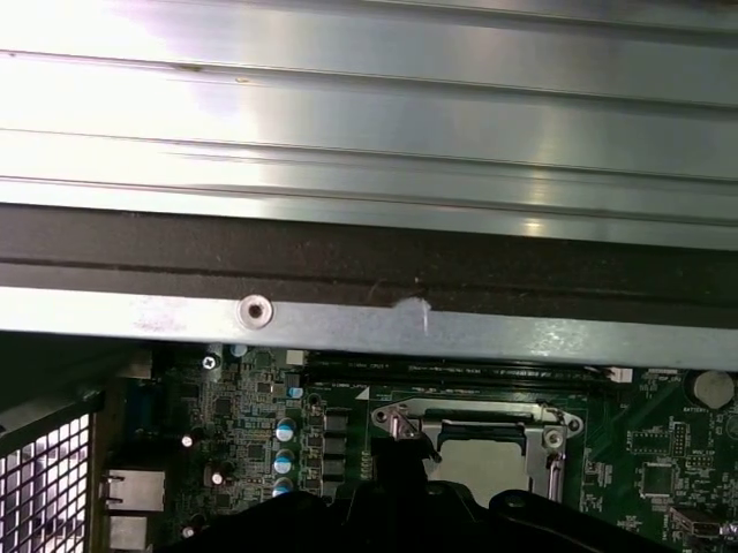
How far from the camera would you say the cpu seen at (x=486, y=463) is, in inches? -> About 8.3 in from the camera.
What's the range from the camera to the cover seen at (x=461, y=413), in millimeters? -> The depth is 216 mm.
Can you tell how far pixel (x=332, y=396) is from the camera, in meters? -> The camera is 0.216 m from pixel (x=332, y=396).
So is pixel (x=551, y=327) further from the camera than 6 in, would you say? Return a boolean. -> false
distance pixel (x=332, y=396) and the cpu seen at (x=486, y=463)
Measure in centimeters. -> Around 7.8 cm.
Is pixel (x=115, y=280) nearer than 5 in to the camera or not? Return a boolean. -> true
